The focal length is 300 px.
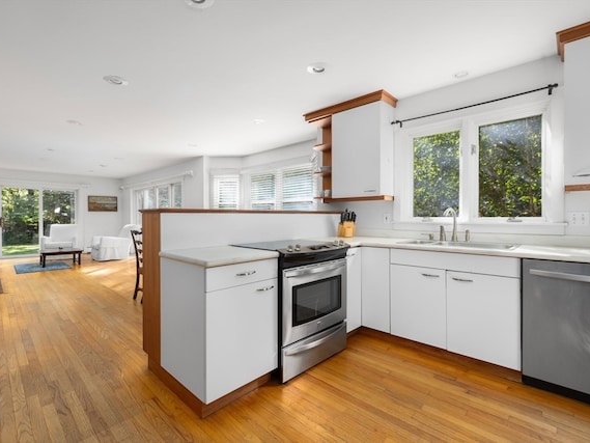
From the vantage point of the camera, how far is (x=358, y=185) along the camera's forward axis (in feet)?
10.6

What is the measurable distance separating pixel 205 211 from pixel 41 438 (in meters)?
1.48

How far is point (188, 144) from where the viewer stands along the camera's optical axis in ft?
17.9

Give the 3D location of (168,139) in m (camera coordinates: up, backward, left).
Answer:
(1.37, -5.07, 2.11)

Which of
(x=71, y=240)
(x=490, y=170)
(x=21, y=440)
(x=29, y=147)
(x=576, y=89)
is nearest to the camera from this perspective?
(x=21, y=440)

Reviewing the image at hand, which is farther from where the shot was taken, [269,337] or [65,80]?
[65,80]

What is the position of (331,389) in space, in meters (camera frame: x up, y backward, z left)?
(-1.10, -1.96, -0.24)

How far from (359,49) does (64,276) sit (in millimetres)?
6291

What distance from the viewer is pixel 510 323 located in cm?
199

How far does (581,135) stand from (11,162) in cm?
975

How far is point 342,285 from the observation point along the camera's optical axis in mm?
2516

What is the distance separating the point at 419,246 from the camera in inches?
94.2

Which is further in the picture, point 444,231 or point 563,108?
point 444,231

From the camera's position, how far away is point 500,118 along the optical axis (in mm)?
2622

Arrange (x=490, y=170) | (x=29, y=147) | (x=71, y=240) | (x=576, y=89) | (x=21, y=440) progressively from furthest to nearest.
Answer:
(x=71, y=240) → (x=29, y=147) → (x=490, y=170) → (x=576, y=89) → (x=21, y=440)

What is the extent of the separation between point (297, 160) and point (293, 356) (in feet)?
12.5

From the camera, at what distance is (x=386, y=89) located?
118 inches

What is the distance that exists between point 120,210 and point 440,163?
9867mm

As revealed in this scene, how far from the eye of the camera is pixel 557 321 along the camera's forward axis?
1.80 m

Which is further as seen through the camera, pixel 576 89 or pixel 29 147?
pixel 29 147

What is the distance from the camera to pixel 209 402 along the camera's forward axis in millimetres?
1682

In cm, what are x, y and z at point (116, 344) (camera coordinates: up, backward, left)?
(-108, -265, 156)

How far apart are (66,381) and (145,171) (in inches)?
293
